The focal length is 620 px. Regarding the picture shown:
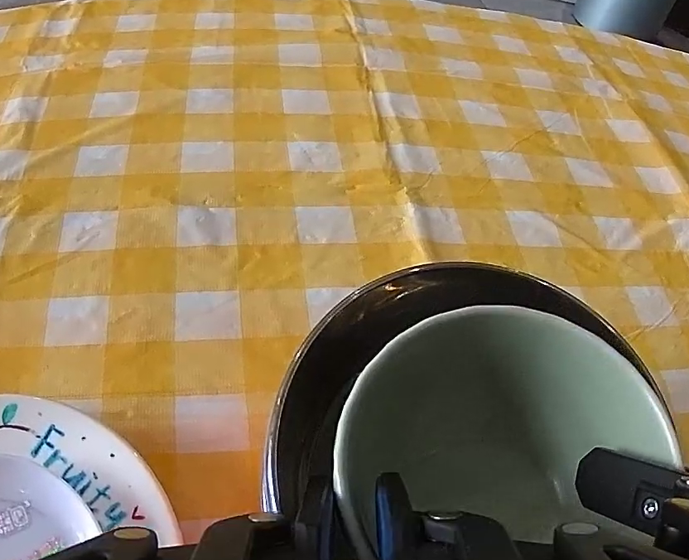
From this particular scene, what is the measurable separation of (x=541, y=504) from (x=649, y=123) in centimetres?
41.1

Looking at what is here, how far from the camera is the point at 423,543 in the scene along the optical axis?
0.10 meters

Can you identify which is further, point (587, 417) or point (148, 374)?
point (148, 374)

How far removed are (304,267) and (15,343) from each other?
0.15 meters

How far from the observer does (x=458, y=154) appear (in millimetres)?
392

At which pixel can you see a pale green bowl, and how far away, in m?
[493, 403], 0.177 m

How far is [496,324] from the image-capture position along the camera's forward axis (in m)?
0.17

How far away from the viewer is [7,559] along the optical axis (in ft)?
0.61

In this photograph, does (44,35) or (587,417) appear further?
(44,35)

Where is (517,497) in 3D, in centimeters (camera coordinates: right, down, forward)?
(5.4, 6.7, 17.8)

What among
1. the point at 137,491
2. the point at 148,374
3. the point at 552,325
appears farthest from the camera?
the point at 148,374

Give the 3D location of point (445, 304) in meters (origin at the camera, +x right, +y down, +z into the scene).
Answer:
(0.030, 0.007, 0.184)

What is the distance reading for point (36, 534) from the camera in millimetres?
194

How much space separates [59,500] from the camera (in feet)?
0.65

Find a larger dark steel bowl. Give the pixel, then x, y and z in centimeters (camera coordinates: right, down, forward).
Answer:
[443, 287], at (2.9, 0.2, 18.2)

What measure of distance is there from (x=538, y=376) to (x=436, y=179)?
218 millimetres

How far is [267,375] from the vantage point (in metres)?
0.27

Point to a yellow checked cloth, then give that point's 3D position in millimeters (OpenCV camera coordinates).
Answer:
(277,162), at (-39, -69, 359)

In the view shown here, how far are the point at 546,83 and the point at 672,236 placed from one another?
6.69 inches

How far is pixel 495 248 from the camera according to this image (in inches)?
13.58
